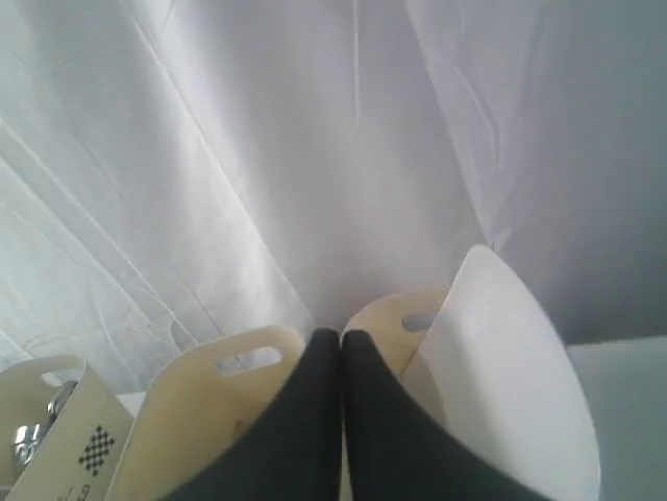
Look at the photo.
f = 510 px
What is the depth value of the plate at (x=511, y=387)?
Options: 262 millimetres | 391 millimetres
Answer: 391 millimetres
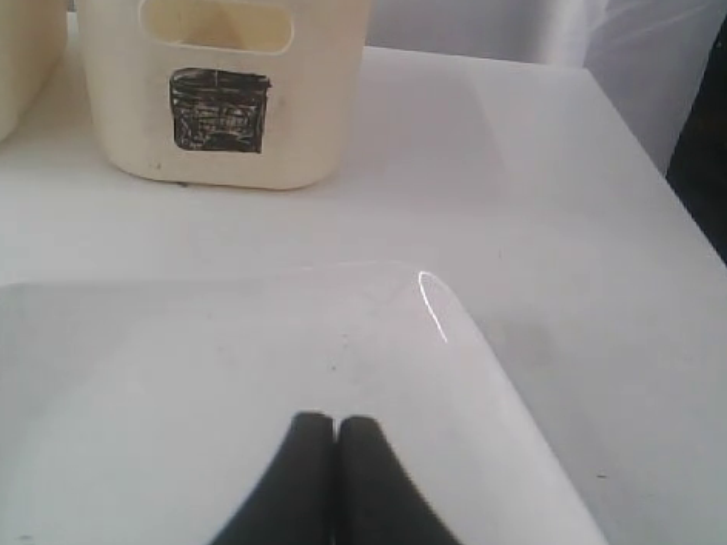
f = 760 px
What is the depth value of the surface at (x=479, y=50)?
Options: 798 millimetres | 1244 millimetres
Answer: 798 millimetres
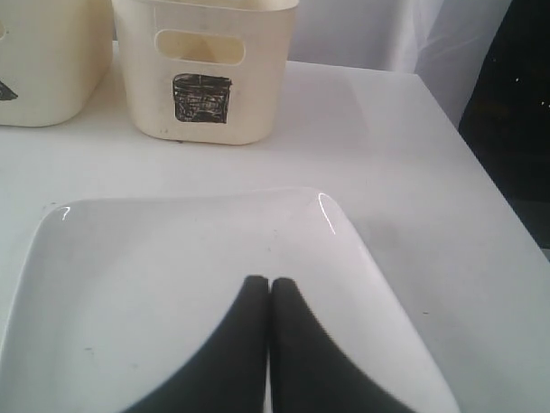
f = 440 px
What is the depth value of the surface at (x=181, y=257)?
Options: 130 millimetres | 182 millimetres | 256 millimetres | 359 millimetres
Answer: 359 millimetres
